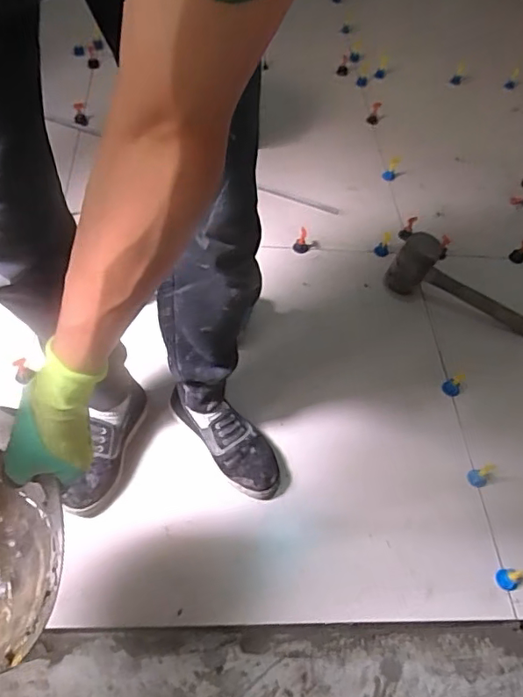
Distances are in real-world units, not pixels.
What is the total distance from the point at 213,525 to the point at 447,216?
2.976 ft

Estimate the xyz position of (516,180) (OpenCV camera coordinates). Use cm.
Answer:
(63.0, -40.9, 140.2)

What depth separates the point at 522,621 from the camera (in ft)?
2.542

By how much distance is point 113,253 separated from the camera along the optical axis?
1.199 ft

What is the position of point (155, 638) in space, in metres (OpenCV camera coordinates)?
(-0.153, 0.418, 0.716)

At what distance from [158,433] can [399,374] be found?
465mm

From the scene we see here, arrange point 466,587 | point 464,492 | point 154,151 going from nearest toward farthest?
point 154,151, point 466,587, point 464,492

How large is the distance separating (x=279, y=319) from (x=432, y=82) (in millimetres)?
992

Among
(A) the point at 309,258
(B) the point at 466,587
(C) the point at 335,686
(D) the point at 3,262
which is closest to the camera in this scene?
(D) the point at 3,262

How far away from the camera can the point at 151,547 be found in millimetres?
789

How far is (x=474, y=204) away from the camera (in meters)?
1.350

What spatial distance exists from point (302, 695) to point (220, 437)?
0.386 m

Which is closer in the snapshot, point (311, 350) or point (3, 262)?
point (3, 262)

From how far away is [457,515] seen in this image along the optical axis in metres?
0.860

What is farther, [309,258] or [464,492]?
[309,258]

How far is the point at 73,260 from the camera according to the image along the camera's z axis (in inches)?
15.67

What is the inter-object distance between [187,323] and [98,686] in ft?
1.669

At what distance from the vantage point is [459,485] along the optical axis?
35.16 inches

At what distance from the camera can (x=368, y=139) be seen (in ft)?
4.810

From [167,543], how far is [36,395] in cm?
44.7

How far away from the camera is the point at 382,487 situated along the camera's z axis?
2.852ft

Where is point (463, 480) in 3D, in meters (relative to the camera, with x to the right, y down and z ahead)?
(0.343, 0.228, 0.898)
